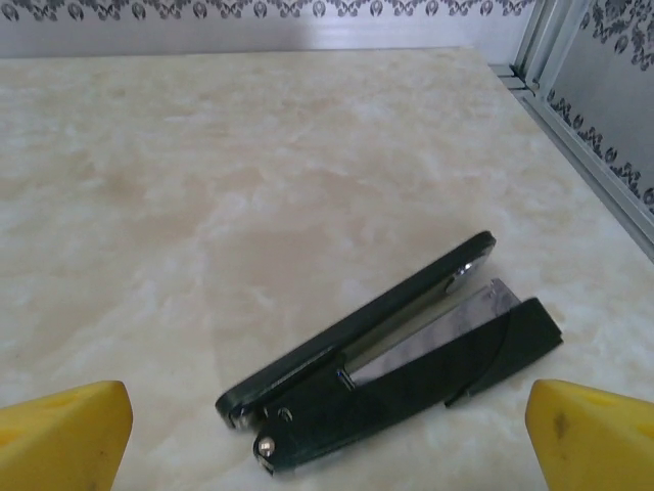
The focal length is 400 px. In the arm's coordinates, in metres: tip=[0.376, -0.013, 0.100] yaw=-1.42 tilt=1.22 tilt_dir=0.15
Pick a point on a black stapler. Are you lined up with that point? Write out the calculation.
Black stapler: pixel (357, 325)
Spot straight below the gripper: below the picture
Gap right in the picture ≈ 0.013 m
Gap up in the picture ≈ 0.056 m
Picture right, in the arm's axes = (cos(yaw), sin(yaw)) = (cos(-1.42), sin(-1.42)) = (0.150, -0.989)
Picture up, in the arm's axes = (-sin(yaw), cos(yaw)) = (0.989, 0.150)
Move = gap right × picture right + gap up × picture up = 0.013 × (0.150, -0.989) + 0.056 × (0.989, 0.150) = (0.057, -0.004) m
New position = tip + move = (0.376, -0.013) + (0.057, -0.004) = (0.433, -0.017) m
Length of the move = √(0.057² + (-0.004)²) = 0.057 m
Lined up (within 0.02 m)? 0.057 ≥ 0.02, so no
